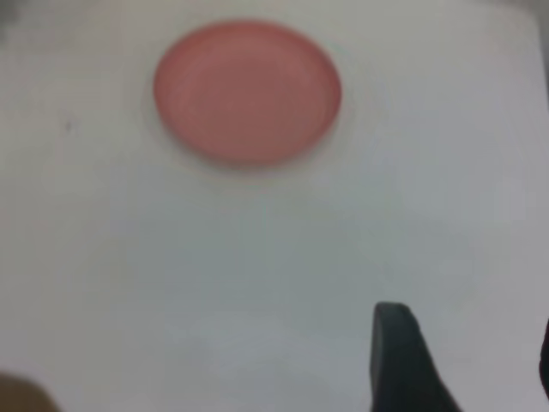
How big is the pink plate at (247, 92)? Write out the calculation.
Real span ≈ 20.5 cm
Opposite edges: (153, 93), (340, 93)
Span in pixels = 340 - 153 = 187 px
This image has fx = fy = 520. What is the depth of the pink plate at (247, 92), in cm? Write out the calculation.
Distance = focal length × real span / span in pixels = 520 × 20.5 / 187 = 57.0 cm
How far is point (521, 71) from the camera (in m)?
0.63
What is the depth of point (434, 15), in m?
0.68
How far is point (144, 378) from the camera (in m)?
0.42
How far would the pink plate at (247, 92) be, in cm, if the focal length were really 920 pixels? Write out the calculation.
Distance = focal length × real span / span in pixels = 920 × 20.5 / 187 = 100.9 cm
